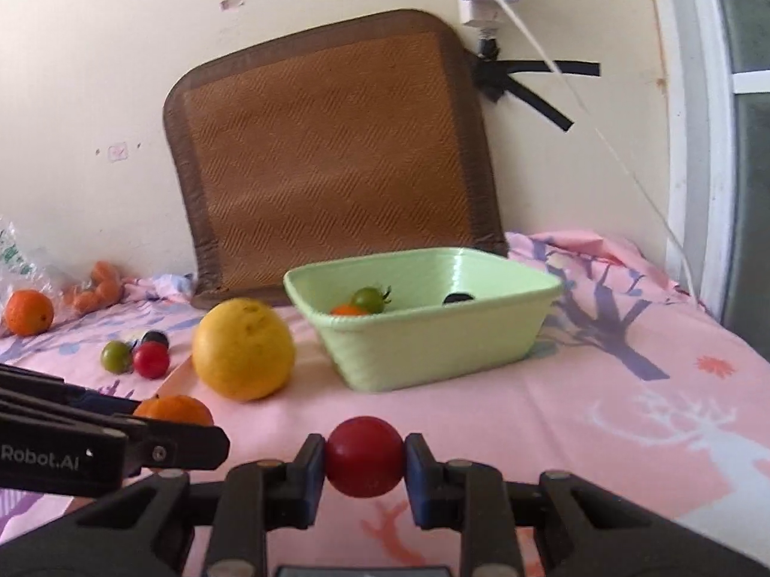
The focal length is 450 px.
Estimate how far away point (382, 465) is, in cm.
12.5
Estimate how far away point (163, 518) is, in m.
0.070
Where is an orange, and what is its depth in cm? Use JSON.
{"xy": [30, 312], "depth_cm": 44.6}
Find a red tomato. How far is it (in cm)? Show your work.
Pixel: (364, 456)
Edge pixels: (365, 416), (365, 498)
Size in pixels = 498 - 416 = 82 px
True size ≈ 2.5 cm
Depth = focal length · true size / size in pixels = 450 · 2.5 / 82 = 13.7 cm
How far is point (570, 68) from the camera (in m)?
0.433
